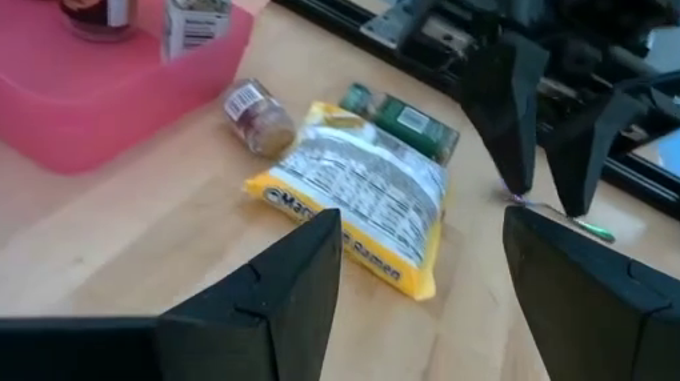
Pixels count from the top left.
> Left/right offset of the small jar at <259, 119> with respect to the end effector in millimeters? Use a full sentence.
The off-center distance of the small jar at <259, 119> from the gripper centerline is 101 mm to the left.
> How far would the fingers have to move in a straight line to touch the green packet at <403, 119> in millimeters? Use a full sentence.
Measured at the fingertips, my distance to the green packet at <403, 119> is 266 mm.
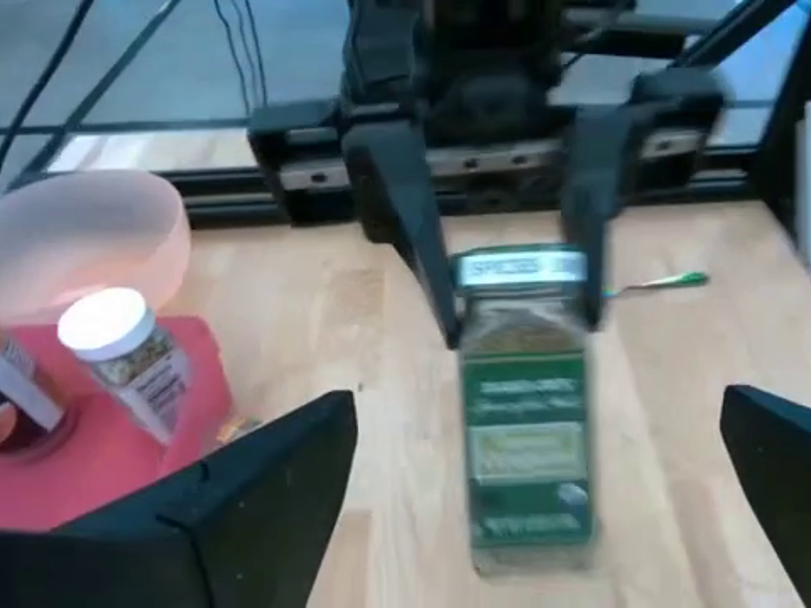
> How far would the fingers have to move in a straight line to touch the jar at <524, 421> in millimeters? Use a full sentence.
Measured at the fingertips, my distance to the jar at <524, 421> is 56 mm.
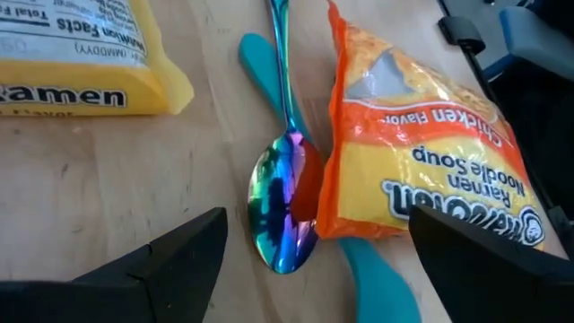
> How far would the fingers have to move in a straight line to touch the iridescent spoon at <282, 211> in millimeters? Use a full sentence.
Measured at the fingertips, my distance to the iridescent spoon at <282, 211> is 13 mm.
